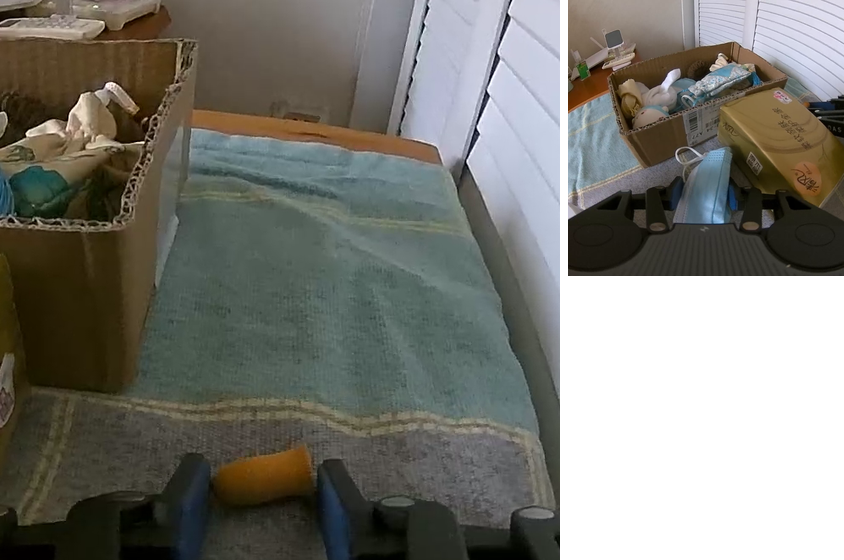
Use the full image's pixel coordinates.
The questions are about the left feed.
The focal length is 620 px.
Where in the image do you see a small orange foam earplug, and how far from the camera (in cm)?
(263, 479), 15.1 cm

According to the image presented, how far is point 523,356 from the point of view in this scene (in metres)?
0.253

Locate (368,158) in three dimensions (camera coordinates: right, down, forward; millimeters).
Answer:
(48, -65, 332)

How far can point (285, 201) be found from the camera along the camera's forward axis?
284 mm

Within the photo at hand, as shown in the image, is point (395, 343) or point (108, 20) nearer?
point (395, 343)

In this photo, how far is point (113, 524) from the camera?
0.082 m

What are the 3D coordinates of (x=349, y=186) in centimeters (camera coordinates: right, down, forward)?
(3.4, -4.6, 30.6)

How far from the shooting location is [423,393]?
0.196 metres

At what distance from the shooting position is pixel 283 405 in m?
0.187

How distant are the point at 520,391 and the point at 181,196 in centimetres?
16.3

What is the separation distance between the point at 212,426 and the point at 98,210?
8.2 centimetres

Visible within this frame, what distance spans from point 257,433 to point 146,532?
0.298ft

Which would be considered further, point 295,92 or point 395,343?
point 295,92

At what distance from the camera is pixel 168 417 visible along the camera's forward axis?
18.0cm

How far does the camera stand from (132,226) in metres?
0.155

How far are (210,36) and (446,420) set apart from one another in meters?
0.782

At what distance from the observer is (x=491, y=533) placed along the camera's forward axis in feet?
0.284

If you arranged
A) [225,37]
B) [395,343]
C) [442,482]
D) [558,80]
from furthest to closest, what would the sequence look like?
1. [225,37]
2. [558,80]
3. [395,343]
4. [442,482]
